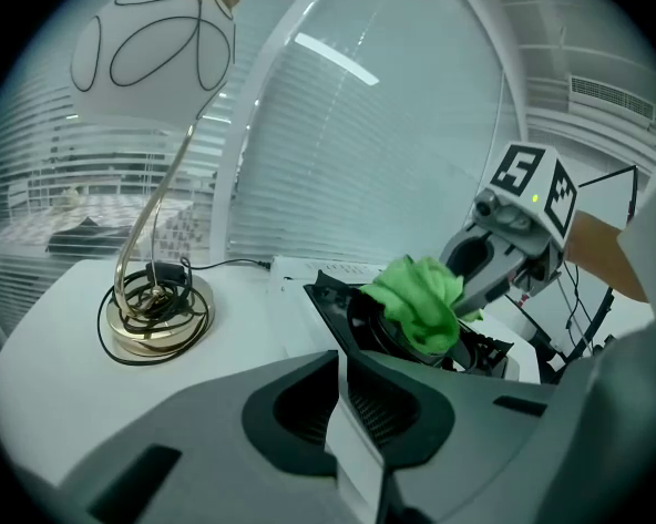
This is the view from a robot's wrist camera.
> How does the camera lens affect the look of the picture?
It is a wide fisheye view, with straight lines bent and the corners dark.
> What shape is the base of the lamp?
Round, like a disc
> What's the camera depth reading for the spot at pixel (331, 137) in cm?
34.9 cm.
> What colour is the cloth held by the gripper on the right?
Bright green
